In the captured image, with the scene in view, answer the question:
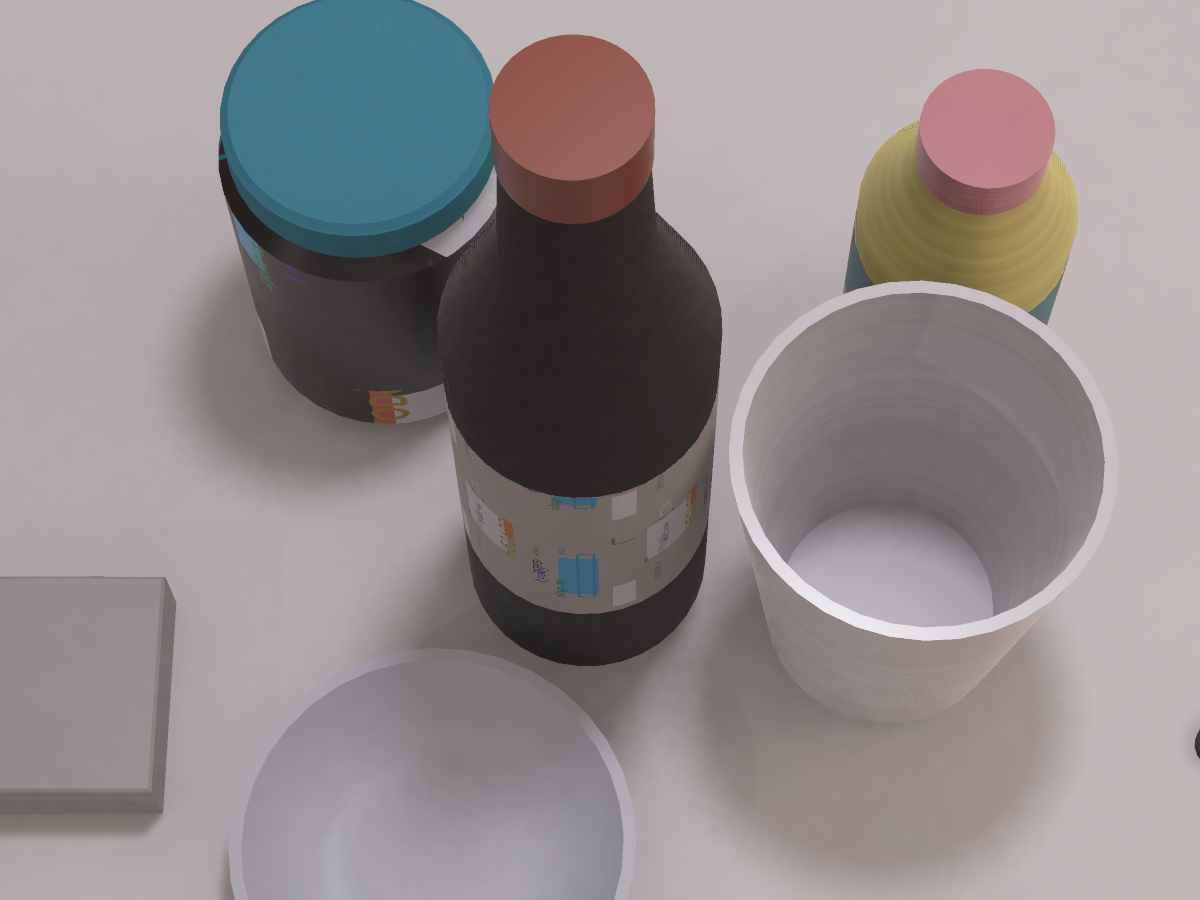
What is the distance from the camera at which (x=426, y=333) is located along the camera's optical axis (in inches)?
27.31

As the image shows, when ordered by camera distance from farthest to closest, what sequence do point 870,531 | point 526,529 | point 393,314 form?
point 870,531
point 393,314
point 526,529

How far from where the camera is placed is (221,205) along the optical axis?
0.770 meters

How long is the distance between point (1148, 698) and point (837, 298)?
0.145 m

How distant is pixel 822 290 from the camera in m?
0.759

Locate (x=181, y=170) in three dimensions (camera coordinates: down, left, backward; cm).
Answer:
(-7.5, 11.3, -77.4)

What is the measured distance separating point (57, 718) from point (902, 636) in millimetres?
213

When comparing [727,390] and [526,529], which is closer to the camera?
[526,529]

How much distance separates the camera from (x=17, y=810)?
0.703m

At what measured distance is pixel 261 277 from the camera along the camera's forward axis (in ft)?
2.250

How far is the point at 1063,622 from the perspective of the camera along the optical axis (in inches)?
28.46

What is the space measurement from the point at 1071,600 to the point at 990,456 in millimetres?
56

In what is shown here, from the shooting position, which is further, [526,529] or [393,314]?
[393,314]

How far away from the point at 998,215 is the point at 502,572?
0.467 feet

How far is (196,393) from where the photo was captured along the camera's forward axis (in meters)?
0.749

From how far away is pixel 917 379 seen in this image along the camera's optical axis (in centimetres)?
67.7

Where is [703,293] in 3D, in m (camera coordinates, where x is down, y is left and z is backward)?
(-0.032, -0.021, -0.593)

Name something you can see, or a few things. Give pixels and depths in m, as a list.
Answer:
- cup (916,490): 0.722 m
- bottle (581,368): 0.573 m
